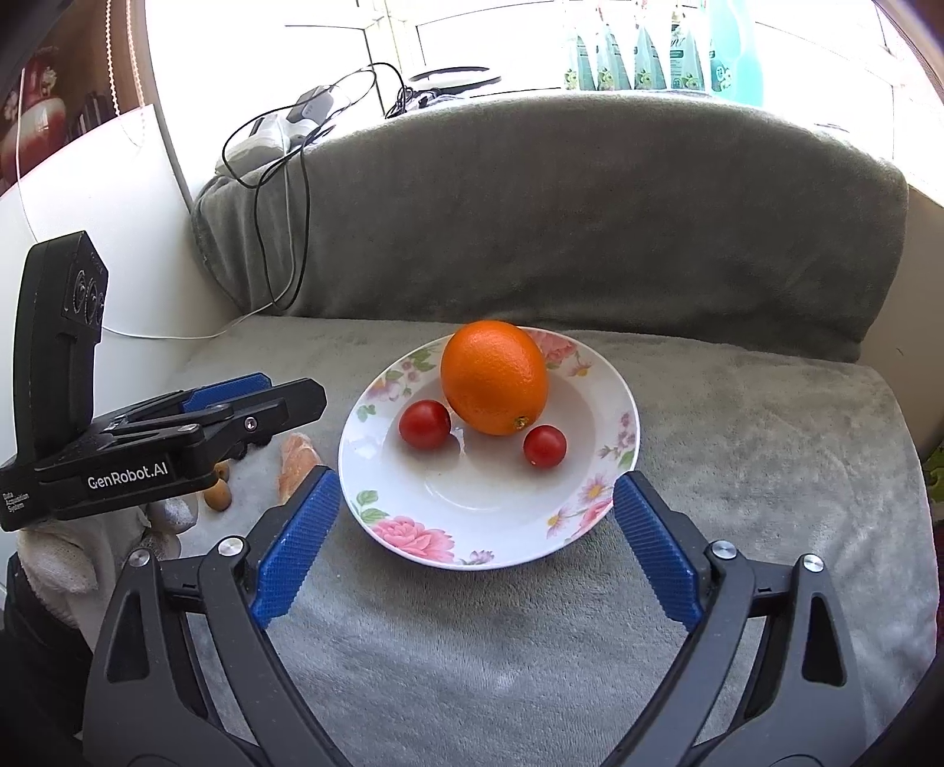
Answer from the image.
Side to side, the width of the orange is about 0.063 meters.
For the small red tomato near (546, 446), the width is 0.024 meters.
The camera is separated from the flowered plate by 0.199 meters.
